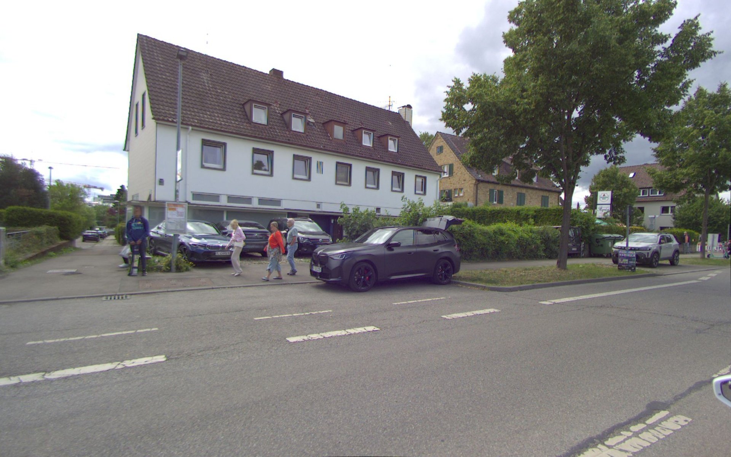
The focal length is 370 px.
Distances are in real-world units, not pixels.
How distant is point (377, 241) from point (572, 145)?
10195 mm

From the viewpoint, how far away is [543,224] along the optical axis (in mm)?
21208

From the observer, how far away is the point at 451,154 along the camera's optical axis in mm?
40561

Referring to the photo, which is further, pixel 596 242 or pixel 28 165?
pixel 28 165

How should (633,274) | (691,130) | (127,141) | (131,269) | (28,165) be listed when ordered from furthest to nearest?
(28,165), (127,141), (691,130), (633,274), (131,269)

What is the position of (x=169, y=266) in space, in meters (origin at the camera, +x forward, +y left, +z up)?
(10.85, 5.76, -0.96)

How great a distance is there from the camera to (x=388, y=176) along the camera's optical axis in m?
27.6

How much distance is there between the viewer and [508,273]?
1261 cm

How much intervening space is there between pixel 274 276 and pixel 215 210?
10.3 m

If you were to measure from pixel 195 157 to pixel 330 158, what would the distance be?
8.35m

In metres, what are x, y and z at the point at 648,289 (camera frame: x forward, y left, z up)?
(10.18, -7.62, -1.52)

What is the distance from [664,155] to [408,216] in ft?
65.3

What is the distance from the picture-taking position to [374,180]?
1061 inches

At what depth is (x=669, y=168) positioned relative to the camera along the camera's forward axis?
82.2 ft

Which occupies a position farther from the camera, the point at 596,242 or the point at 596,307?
the point at 596,242

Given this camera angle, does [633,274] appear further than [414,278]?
Yes

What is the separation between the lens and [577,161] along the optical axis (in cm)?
1500

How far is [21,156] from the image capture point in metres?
39.9

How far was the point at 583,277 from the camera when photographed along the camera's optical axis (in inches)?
485

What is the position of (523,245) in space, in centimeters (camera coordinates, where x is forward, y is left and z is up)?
(2027, -838, -75)

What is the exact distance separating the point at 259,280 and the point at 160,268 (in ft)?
9.75

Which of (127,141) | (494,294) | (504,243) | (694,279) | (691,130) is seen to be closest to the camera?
(494,294)

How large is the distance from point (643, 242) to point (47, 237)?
103ft
